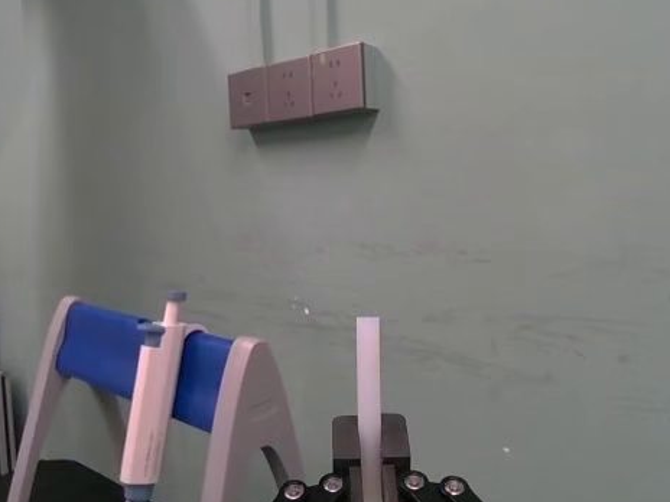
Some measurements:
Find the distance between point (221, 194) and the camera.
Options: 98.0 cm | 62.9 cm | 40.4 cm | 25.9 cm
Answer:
98.0 cm
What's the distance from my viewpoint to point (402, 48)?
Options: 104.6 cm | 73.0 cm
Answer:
73.0 cm
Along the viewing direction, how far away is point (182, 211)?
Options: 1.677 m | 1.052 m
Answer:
1.052 m
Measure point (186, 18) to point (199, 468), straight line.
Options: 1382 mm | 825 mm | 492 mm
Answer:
825 mm
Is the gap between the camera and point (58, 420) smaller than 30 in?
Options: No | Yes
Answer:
No
